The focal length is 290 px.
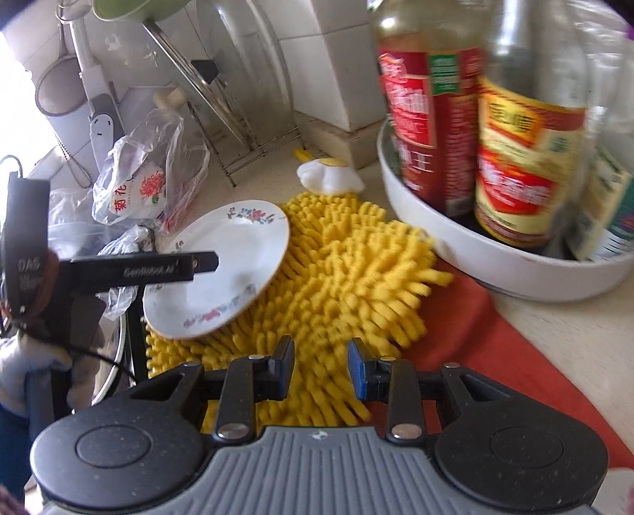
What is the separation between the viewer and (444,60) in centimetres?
11.0

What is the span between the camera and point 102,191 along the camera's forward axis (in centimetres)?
26.0

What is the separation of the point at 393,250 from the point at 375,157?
174 millimetres

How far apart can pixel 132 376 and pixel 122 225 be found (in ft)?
0.704

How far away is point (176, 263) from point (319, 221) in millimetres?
133

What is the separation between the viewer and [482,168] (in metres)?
0.152

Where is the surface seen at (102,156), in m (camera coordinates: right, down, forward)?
(-0.312, -0.169, 0.318)

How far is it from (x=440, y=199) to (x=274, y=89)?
0.239 meters

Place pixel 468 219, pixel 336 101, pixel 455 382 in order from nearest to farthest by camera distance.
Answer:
pixel 455 382 < pixel 468 219 < pixel 336 101

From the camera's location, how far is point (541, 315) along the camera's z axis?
176 mm

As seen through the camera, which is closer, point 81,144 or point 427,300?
point 427,300

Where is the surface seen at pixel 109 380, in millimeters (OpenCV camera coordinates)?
(-223, 114, 243)

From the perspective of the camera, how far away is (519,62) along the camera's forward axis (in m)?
0.082

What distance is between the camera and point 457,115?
0.136 meters

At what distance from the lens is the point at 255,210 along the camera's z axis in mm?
305

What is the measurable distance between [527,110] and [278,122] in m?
0.331

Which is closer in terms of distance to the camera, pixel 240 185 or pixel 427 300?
pixel 427 300

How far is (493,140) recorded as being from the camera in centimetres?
12.4

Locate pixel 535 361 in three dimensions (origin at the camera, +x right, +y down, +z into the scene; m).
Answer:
(0.149, 0.060, 0.156)

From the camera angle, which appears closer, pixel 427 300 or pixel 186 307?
pixel 427 300

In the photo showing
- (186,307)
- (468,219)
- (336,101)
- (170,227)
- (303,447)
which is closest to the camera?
(303,447)

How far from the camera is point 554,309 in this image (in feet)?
0.570

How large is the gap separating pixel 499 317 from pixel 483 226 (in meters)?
0.066
